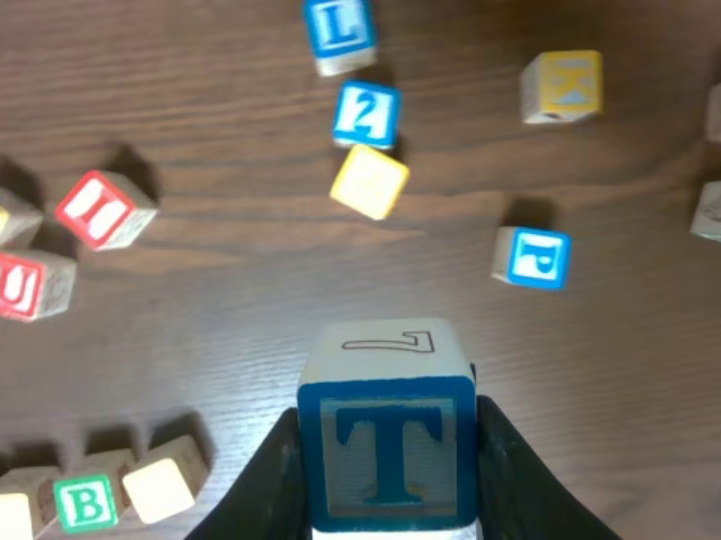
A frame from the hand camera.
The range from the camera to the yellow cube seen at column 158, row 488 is twenty-six centimetres.
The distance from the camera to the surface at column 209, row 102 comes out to twenty-eight centimetres.
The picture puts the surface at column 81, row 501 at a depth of twenty-seven centimetres.
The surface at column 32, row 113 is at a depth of twenty-eight centimetres.
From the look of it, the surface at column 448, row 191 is twenty-eight centimetres from the camera.
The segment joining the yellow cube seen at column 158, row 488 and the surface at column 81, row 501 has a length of four centimetres.
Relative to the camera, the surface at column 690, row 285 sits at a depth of twenty-nine centimetres.
